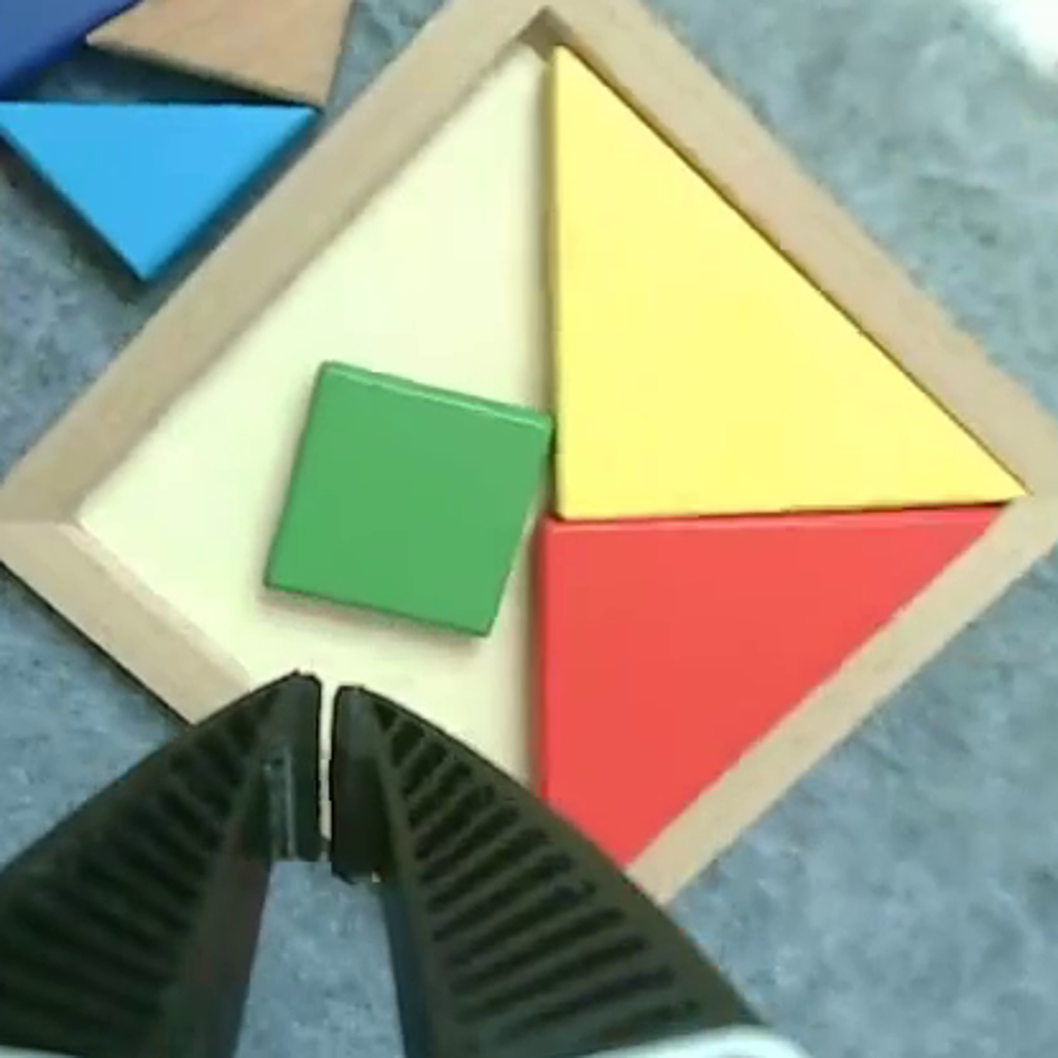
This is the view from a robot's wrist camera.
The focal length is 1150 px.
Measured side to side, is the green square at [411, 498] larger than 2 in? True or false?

false

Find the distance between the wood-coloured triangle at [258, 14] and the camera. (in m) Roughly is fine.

Maybe 0.16 m.

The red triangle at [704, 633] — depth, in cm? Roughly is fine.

The camera is 17 cm from the red triangle at [704, 633].

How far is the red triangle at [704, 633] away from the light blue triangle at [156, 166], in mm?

Approximately 105 mm.

